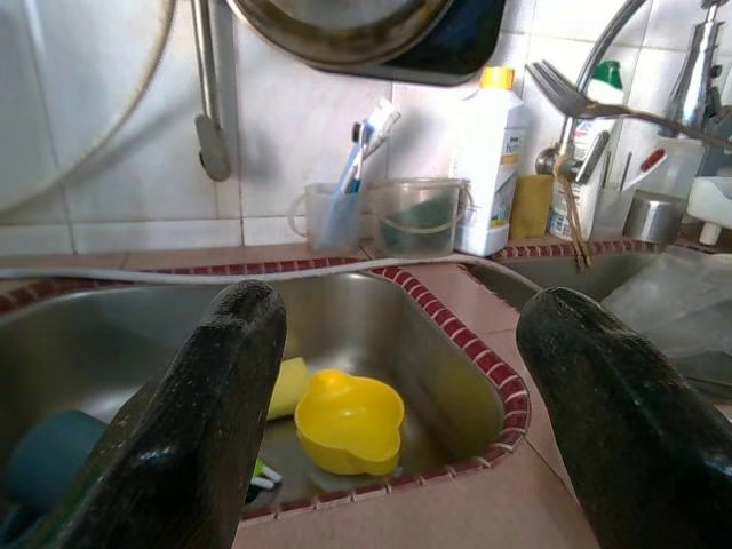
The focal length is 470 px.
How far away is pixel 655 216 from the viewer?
68.4 centimetres

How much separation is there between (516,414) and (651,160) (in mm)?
544

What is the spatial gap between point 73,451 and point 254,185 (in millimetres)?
327

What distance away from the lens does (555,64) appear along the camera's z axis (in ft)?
2.04

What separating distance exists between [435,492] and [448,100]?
1.614 feet

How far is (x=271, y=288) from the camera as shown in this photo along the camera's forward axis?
0.10 meters

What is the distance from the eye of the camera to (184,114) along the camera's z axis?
0.50 m

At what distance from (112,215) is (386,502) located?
1.467ft

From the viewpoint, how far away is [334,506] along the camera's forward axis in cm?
23.0

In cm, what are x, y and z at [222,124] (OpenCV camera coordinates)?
(-16.5, -16.4, 51.7)

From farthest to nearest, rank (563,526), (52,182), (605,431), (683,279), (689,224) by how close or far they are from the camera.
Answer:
(689,224) > (683,279) > (52,182) > (563,526) > (605,431)

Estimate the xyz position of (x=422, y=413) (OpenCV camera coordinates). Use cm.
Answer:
(5.3, 14.3, 45.8)

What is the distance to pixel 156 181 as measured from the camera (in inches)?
20.32

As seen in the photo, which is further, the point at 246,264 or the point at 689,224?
the point at 689,224

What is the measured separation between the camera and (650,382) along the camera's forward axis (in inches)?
2.58

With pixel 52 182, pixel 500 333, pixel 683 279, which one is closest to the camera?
pixel 500 333

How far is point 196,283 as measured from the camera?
1.585 ft

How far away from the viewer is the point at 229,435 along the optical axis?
0.07m

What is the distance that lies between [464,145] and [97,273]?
0.43 metres

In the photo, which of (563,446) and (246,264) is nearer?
(563,446)

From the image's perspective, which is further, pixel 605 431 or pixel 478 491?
pixel 478 491

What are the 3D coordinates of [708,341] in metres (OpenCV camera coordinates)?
(0.443, 0.093, 0.597)

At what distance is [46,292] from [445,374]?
387mm
